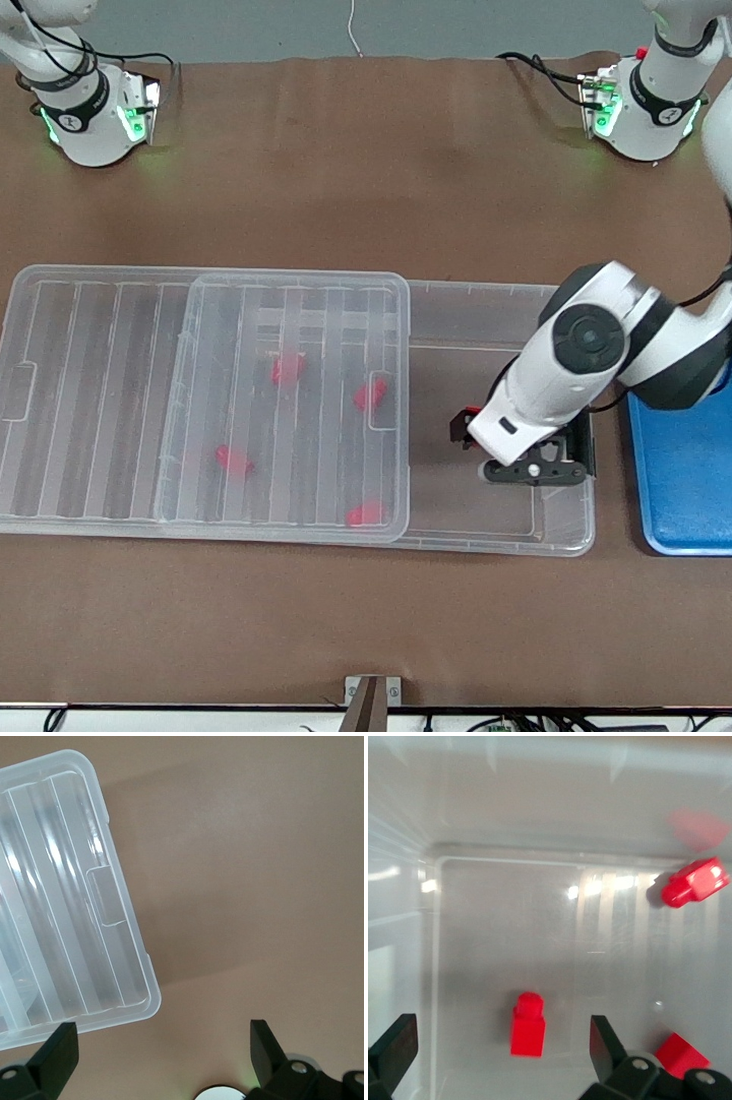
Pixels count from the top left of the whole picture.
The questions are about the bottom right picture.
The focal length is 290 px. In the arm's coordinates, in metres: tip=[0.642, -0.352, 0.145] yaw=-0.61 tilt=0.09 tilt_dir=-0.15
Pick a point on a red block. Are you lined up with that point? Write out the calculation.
Red block: pixel (527, 1024)
Spot straight below the gripper: (501, 975)
Gap right in the image ≈ 0.023 m
Gap up in the image ≈ -0.040 m
Image right, in the arm's axes = (cos(yaw), sin(yaw)) = (cos(-0.61), sin(-0.61)) = (0.820, -0.573)
Image up, in the arm's axes = (-sin(yaw), cos(yaw)) = (0.573, 0.820)
Move = gap right · image right + gap up · image up = 0.023 · (0.820, -0.573) + (-0.040) · (0.573, 0.820) = (-0.004, -0.046) m
New position = tip + move = (0.642, -0.352) + (-0.004, -0.046) = (0.638, -0.398) m
Distance to move = √((-0.004)² + (-0.046)²) = 0.046 m
Lined up (within 0.02 m)? 0.046 ≥ 0.02, so no
